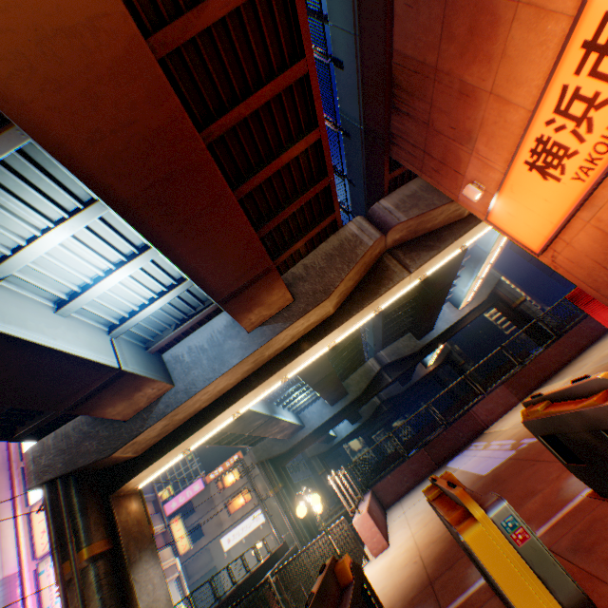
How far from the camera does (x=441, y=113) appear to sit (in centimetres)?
771

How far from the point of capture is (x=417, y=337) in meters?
31.1

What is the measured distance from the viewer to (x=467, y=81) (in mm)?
6617

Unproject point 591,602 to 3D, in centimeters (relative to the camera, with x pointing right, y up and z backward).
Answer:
(205, -213, -217)

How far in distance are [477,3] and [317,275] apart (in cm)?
806

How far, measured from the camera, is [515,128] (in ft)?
20.9

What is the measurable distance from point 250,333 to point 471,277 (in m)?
22.7

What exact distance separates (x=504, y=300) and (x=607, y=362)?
2650 cm

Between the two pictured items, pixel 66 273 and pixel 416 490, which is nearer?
pixel 66 273

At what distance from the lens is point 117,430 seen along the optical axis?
35.7 ft

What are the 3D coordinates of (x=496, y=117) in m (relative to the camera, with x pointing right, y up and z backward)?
(4.16, 4.04, -6.57)

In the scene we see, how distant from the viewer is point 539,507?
4.46 m

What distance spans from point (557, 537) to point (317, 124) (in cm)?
962

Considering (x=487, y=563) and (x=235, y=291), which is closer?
(x=487, y=563)

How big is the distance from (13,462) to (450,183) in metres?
32.5

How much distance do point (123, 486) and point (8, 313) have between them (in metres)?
8.46

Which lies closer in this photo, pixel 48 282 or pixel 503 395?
pixel 48 282

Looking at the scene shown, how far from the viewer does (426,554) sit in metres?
5.79

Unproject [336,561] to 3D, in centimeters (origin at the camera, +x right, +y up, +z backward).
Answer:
(43, -335, -395)

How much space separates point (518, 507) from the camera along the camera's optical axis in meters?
4.89

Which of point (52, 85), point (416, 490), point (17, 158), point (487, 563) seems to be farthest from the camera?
point (416, 490)

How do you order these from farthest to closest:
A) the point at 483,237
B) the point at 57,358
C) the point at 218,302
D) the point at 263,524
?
the point at 263,524, the point at 483,237, the point at 218,302, the point at 57,358

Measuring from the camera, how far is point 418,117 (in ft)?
27.6
